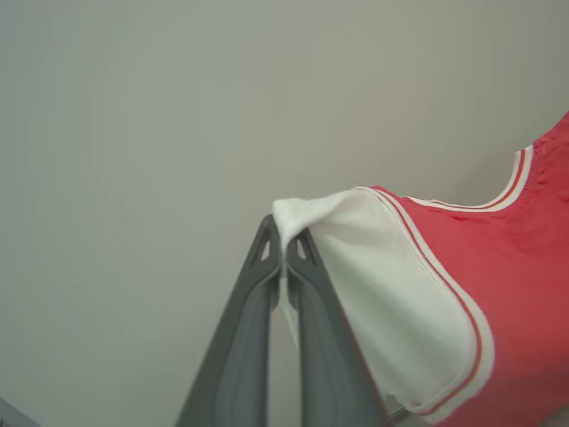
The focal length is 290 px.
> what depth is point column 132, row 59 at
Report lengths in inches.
The camera is separated from point column 132, row 59 by 10.6in.
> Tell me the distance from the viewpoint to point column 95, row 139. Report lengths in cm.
The camera is separated from point column 95, row 139 by 28.0cm.
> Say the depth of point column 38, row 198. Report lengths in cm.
Point column 38, row 198 sits 28.5cm from the camera.
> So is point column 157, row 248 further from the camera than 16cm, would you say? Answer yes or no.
yes
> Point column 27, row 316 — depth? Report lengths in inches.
The camera is separated from point column 27, row 316 by 13.0in.
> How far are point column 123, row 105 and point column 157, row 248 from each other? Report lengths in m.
The segment joining point column 123, row 105 and point column 157, row 248 has a length of 0.162m.
